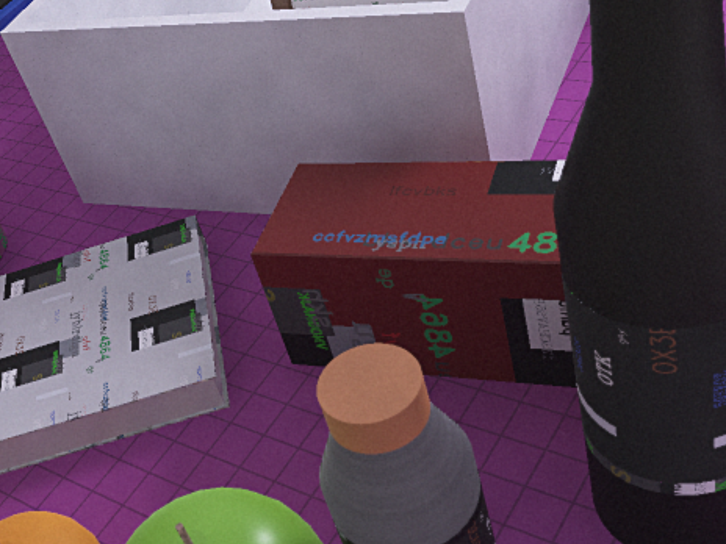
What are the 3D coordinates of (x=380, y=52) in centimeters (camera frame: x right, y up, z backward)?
(0.8, 9.9, -47.2)

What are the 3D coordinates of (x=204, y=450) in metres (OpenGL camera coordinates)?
(-0.070, -0.079, -0.454)

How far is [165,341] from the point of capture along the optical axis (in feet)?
1.58

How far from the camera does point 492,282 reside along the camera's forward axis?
16.10 inches

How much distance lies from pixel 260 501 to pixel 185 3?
43.8 cm

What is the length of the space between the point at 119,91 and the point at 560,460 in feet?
0.97

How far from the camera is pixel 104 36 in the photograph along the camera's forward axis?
52.3 centimetres

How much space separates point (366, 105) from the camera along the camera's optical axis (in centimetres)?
49.6

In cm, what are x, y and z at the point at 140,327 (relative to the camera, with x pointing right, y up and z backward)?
(-10.7, -2.7, -49.3)

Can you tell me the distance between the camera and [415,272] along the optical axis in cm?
41.7

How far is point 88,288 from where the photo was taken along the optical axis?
524 mm

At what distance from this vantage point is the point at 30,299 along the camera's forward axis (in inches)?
20.81

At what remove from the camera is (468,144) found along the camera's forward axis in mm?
492

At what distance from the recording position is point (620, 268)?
0.29 m
